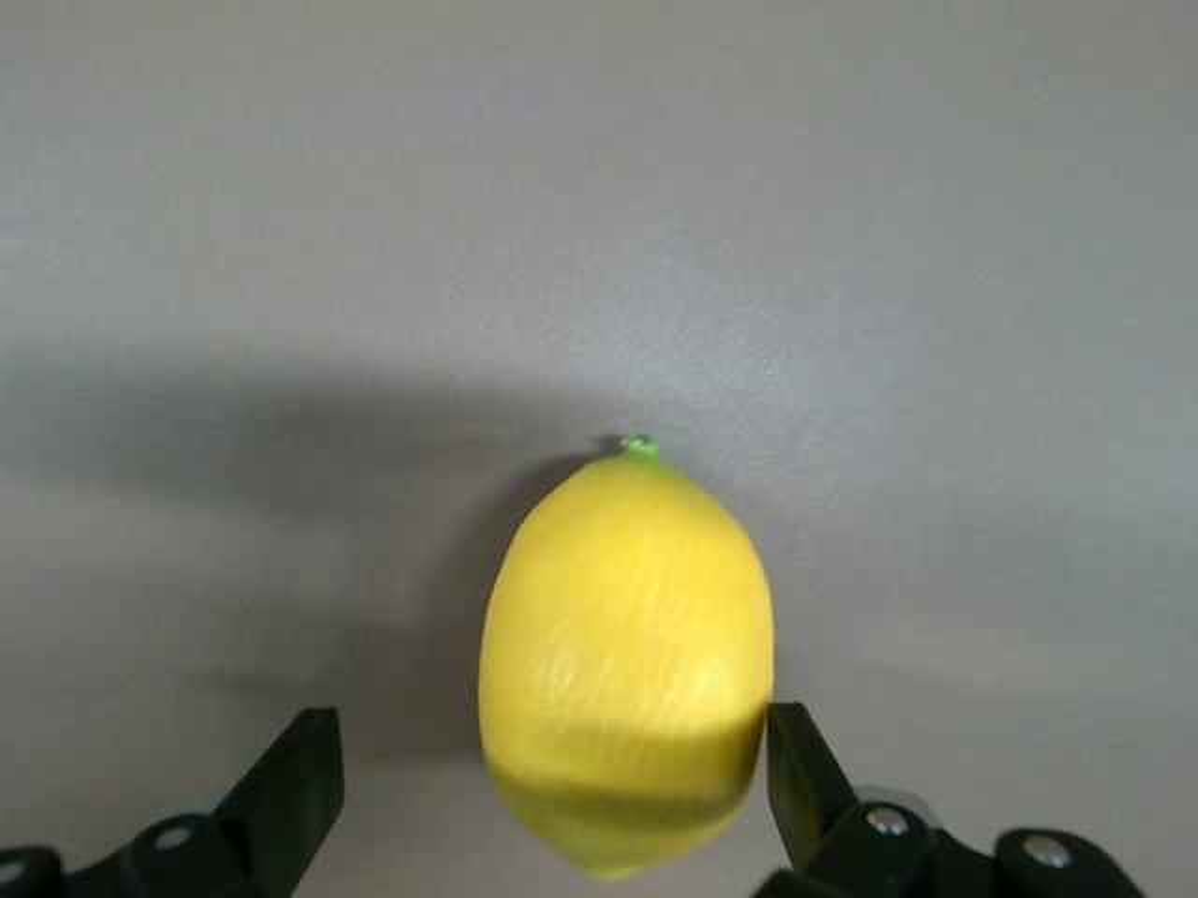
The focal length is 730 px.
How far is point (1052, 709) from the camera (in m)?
0.20
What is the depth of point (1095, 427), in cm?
20.1
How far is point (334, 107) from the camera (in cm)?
17.9
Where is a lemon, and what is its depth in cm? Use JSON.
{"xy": [626, 665], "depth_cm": 13.7}
